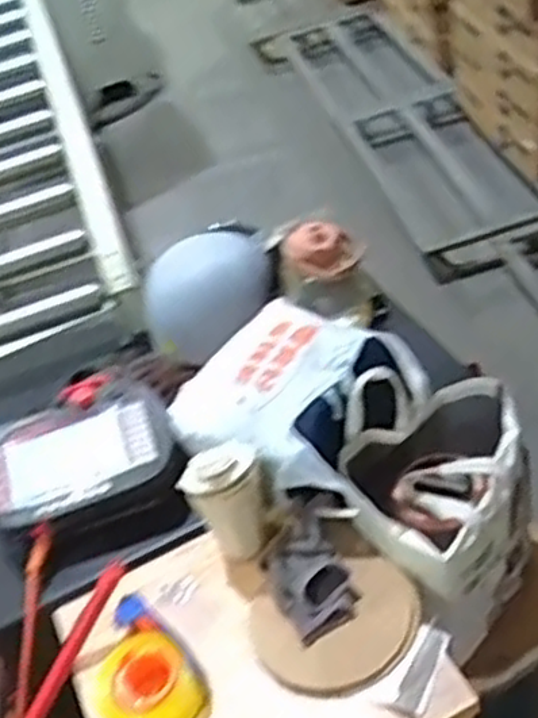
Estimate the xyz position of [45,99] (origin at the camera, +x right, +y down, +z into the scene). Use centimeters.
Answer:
(-52.2, -60.5, 216.2)

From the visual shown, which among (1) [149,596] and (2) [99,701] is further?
(1) [149,596]

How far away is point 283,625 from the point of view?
1.074 meters

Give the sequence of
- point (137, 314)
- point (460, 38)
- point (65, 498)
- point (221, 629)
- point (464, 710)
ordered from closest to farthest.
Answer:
point (464, 710), point (221, 629), point (65, 498), point (137, 314), point (460, 38)

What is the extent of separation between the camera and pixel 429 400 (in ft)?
3.920

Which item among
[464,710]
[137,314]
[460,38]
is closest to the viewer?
[464,710]

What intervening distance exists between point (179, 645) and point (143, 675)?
54 mm

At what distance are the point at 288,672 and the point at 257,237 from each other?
69.5cm

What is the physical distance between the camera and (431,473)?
3.865 ft

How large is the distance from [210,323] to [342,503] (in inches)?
19.02

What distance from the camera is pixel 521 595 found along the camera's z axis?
131.2 cm

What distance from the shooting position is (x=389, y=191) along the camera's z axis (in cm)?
283.4

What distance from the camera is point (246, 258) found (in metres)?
1.462

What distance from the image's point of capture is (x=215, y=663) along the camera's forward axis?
1060 mm

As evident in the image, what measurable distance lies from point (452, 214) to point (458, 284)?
1.381 feet

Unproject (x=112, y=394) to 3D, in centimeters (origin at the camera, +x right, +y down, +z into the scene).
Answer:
(-23.1, 5.3, 134.5)

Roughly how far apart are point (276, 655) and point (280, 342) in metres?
0.411

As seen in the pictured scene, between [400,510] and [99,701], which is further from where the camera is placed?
[400,510]

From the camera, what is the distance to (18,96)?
2245mm

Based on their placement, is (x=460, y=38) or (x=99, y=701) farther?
(x=460, y=38)

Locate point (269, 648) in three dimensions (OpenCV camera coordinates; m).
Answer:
(0.001, 0.346, 1.063)

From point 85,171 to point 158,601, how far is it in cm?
99.4

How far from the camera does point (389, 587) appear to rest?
1085 mm
